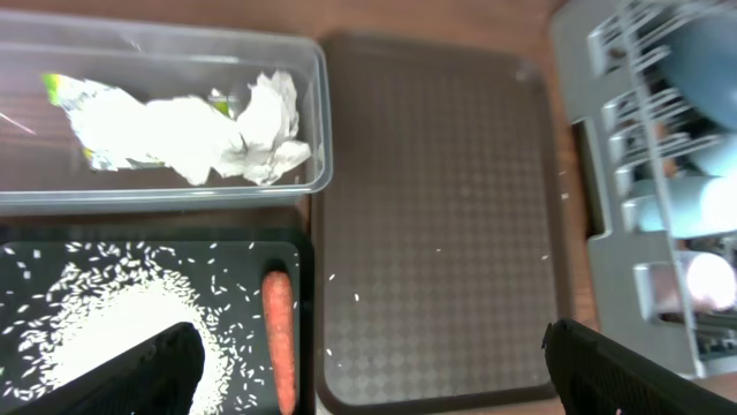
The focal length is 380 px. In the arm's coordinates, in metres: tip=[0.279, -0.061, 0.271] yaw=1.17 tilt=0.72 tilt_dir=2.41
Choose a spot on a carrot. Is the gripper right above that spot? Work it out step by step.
Carrot: pixel (278, 286)
Going straight down, the gripper lands at: (288, 302)
Offset right in the image ≈ -0.010 m
Offset up in the image ≈ 0.014 m
Image right, in the arm's axes = (cos(yaw), sin(yaw)) = (cos(1.17), sin(1.17)) = (0.390, 0.921)
Image up, in the arm's axes = (-sin(yaw), cos(yaw)) = (-0.921, 0.390)
Move = offset right × image right + offset up × image up = -0.010 × (0.390, 0.921) + 0.014 × (-0.921, 0.390) = (-0.017, -0.004) m
Goal = tip + move = (0.279, -0.061) + (-0.017, -0.004) = (0.262, -0.065) m
Length of the move = √((-0.017)² + (-0.004)²) = 0.017 m
Lined up (within 0.02 m)? 0.017 < 0.02, so yes
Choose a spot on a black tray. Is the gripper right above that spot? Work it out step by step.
Black tray: pixel (282, 251)
Going straight down, the gripper lands at: (288, 302)
Offset right in the image ≈ -0.007 m
Offset up in the image ≈ 0.048 m
Image right, in the arm's axes = (cos(yaw), sin(yaw)) = (cos(1.17), sin(1.17)) = (0.390, 0.921)
Image up, in the arm's axes = (-sin(yaw), cos(yaw)) = (-0.921, 0.390)
Move = offset right × image right + offset up × image up = -0.007 × (0.390, 0.921) + 0.048 × (-0.921, 0.390) = (-0.047, 0.012) m
Goal = tip + move = (0.279, -0.061) + (-0.047, 0.012) = (0.232, -0.049) m
Length of the move = √((-0.047)² + 0.012²) = 0.049 m
Lined up (within 0.02 m)? 0.049 ≥ 0.02, so no
